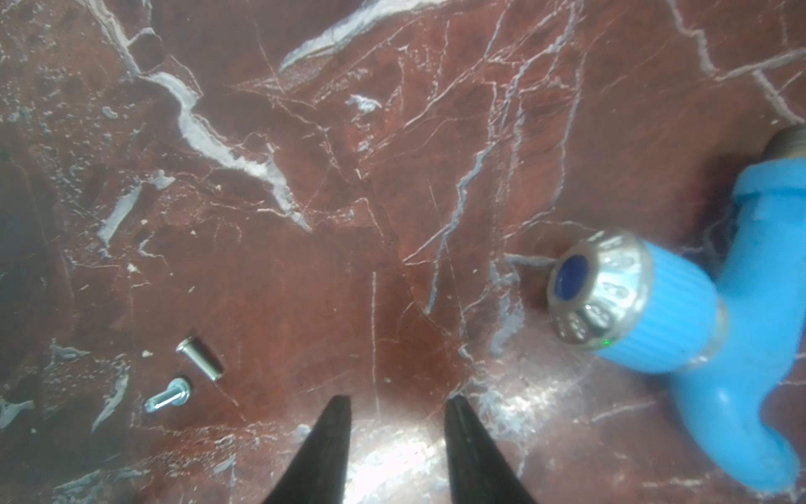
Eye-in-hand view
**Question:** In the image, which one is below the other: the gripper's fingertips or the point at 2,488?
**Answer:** The point at 2,488.

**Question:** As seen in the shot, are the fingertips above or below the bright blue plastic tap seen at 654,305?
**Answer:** Below.

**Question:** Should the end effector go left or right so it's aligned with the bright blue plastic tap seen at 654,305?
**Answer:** Right.

